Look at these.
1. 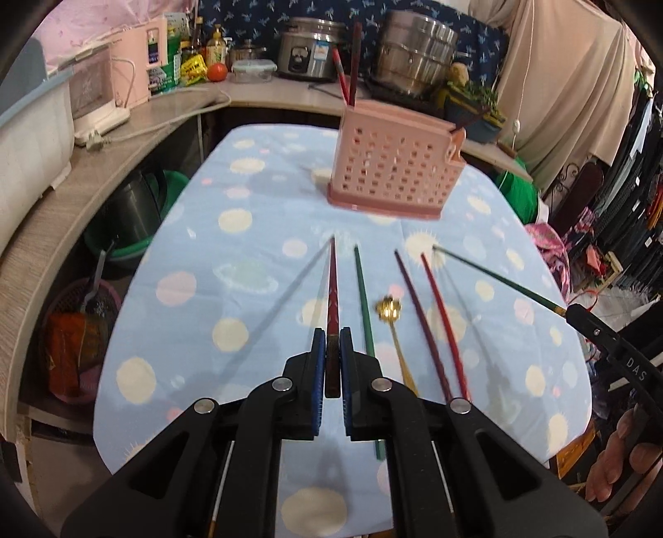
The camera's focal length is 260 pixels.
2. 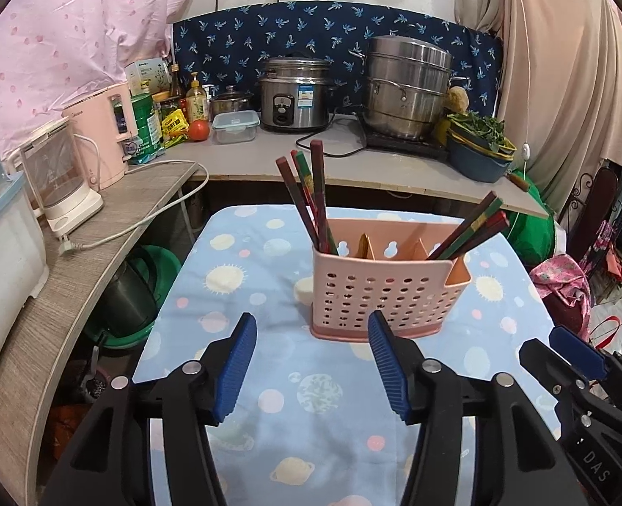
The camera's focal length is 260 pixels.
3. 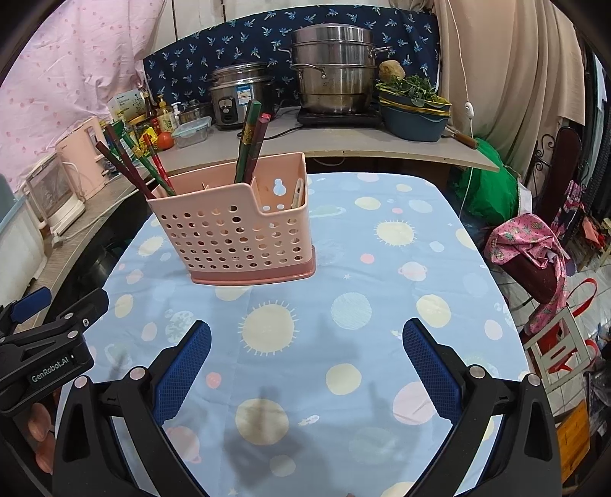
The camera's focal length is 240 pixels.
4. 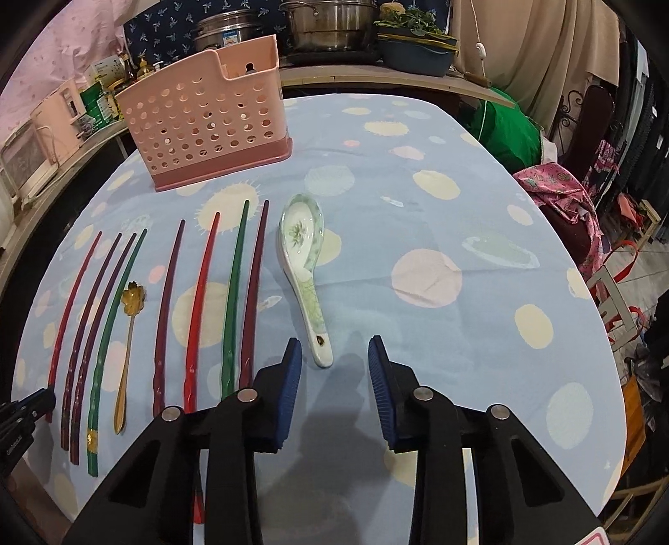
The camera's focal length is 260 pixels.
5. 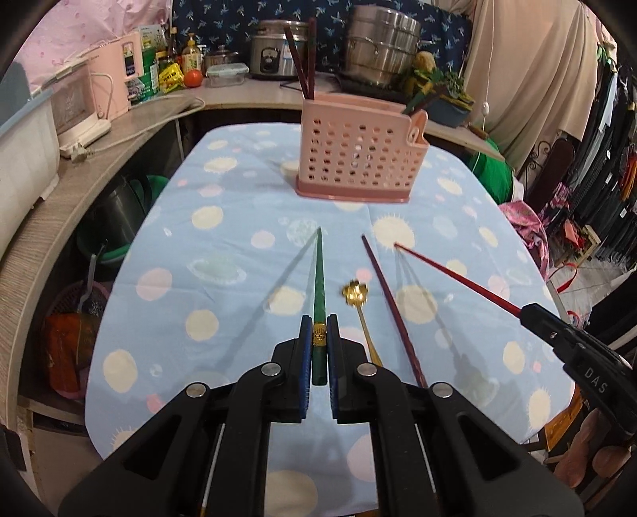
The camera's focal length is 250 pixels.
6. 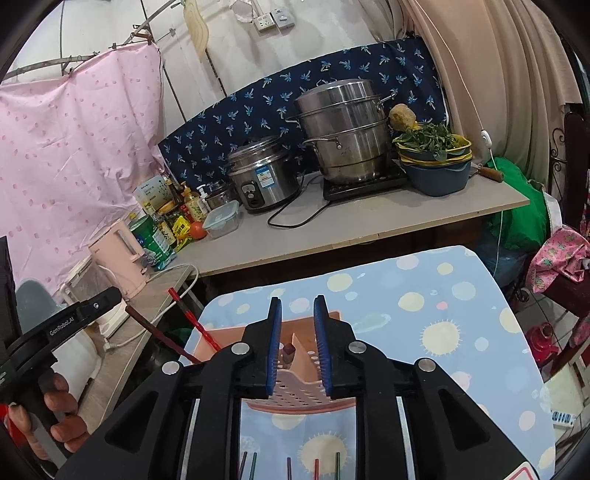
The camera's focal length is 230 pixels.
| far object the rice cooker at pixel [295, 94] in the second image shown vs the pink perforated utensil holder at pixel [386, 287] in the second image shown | rice cooker |
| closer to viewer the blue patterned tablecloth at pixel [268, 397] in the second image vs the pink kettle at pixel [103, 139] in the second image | blue patterned tablecloth |
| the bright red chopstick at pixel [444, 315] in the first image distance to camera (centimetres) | 27.2 |
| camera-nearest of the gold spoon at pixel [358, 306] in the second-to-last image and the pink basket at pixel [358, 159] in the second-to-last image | gold spoon |
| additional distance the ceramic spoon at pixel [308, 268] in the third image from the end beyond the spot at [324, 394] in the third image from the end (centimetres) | 4.4 |
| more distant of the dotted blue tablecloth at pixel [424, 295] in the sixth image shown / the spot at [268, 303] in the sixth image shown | spot at [268, 303] in the sixth image shown |
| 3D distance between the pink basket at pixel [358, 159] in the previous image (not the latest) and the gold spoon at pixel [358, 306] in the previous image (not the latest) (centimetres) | 19.4 |
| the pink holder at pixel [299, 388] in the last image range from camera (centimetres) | 21.5 |
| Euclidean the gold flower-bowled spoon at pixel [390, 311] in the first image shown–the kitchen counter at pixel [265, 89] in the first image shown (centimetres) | 73.0 |
